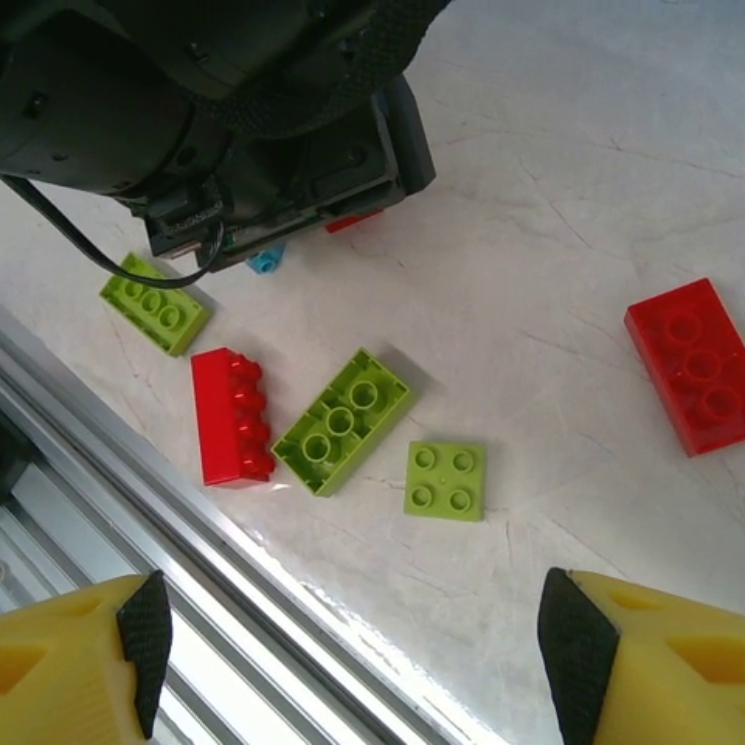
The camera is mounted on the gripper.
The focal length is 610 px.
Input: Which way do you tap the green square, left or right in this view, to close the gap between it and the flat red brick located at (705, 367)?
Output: Right
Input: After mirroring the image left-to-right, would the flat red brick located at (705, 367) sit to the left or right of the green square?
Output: Left
